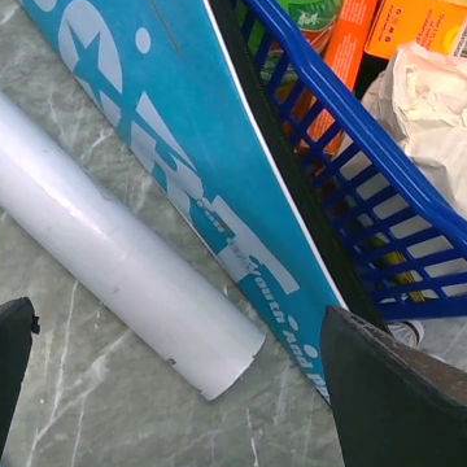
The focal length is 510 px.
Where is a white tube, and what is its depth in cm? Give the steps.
Position in the image: (149, 287)
Edges: (11, 213), (66, 153)
Size in pixels = sqrt((66 - 11)^2 + (213 - 153)^2) = 81 px
Actual size: about 5.9 cm
Depth = focal length * actual size / size in pixels = 510 * 5.9 / 81 = 37.1 cm
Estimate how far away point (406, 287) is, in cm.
33.0
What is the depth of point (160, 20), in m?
0.305
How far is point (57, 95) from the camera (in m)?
0.446
